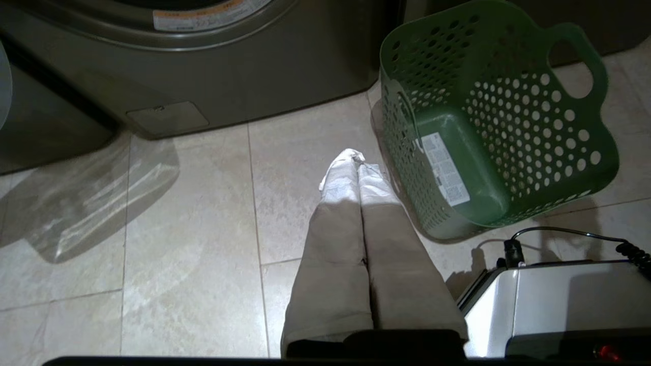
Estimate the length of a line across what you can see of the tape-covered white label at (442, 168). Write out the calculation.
True size: about 19.0 cm
Edges: (427, 135), (459, 203)
Apparent size = sqrt((459 - 427)^2 + (203 - 135)^2) = 75 px
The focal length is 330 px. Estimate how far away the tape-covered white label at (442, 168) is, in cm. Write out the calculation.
Distance = focal length * true size / apparent size = 330 * 19.0 / 75 = 83.6 cm
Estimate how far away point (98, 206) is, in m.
0.859
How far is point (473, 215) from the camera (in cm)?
77.5
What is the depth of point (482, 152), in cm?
80.3
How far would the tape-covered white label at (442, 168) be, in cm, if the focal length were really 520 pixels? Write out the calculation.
Distance = focal length * true size / apparent size = 520 * 19.0 / 75 = 131.7 cm
